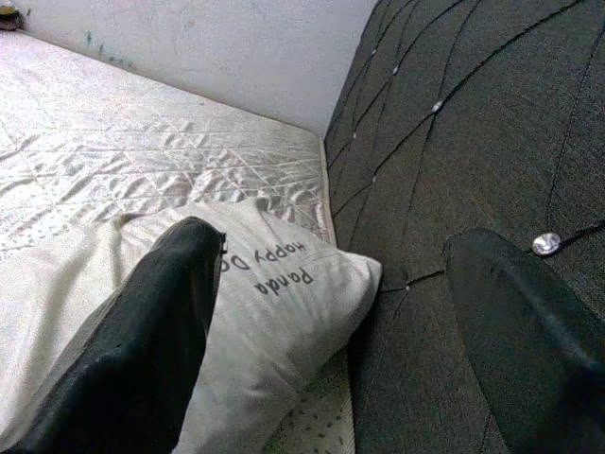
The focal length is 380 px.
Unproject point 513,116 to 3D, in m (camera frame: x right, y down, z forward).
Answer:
(0.192, -0.097, 0.354)

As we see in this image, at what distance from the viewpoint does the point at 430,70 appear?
1.877ft

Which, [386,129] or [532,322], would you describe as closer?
[532,322]

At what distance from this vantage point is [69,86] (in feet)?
3.441

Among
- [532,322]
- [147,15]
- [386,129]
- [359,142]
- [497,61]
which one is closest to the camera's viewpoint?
[532,322]

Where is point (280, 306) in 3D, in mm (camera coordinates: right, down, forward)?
(-24, 88, 407)

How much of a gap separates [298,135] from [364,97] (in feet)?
1.291

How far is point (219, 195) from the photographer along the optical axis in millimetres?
849

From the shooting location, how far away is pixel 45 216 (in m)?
0.627

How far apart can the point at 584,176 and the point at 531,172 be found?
1.93 inches

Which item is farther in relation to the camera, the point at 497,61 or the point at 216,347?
the point at 497,61

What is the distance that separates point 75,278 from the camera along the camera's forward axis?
13.10 inches

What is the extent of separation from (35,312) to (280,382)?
0.703 ft

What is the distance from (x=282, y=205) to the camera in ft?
2.925

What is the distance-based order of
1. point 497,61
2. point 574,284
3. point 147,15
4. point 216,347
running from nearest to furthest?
point 574,284 < point 216,347 < point 497,61 < point 147,15

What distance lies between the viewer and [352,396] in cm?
50.7

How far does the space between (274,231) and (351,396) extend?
0.787ft

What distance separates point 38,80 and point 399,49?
918mm

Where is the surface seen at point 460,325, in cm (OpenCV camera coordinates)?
(3.9, 2.6, 9.6)

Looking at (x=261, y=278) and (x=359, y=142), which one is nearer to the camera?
(x=261, y=278)

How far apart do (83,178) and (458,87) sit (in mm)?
671

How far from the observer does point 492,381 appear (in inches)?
3.20

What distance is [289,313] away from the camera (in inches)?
16.18
